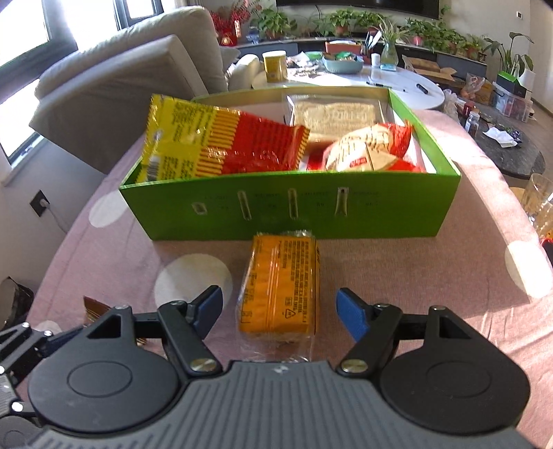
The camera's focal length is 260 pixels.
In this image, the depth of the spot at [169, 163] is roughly 19 cm.
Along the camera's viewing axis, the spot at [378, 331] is 7 cm out.
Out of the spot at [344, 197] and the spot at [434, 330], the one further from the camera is the spot at [344, 197].
